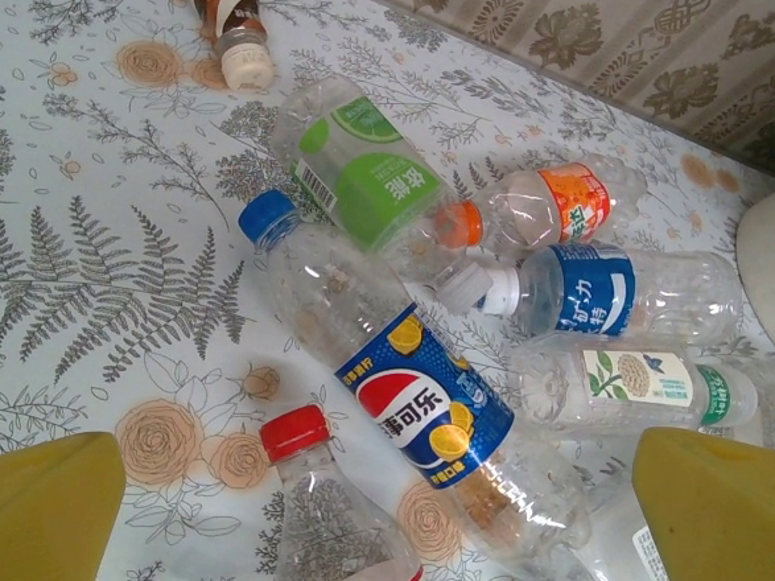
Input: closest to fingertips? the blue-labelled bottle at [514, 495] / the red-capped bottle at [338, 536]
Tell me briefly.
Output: Go with the red-capped bottle.
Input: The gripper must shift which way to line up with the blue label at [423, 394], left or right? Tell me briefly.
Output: Right, judging by the image.
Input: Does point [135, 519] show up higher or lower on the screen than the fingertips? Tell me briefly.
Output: In the photo, point [135, 519] appears lower than the fingertips.
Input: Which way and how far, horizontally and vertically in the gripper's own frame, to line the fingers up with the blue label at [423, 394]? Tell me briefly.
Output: Move 2.4 centimetres right and 8.7 centimetres down.
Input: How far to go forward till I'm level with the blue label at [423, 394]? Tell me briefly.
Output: About 12.1 centimetres.
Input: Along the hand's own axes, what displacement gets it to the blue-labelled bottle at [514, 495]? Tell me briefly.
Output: It's 6.6 centimetres right, 12.7 centimetres down and 9.7 centimetres forward.
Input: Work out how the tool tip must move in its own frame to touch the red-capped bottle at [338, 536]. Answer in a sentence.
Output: Move the gripper 1.4 centimetres left, 12.8 centimetres down and 7.7 centimetres forward.
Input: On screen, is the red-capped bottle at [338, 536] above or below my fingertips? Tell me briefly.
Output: In the shot, the red-capped bottle at [338, 536] is below the fingertips.
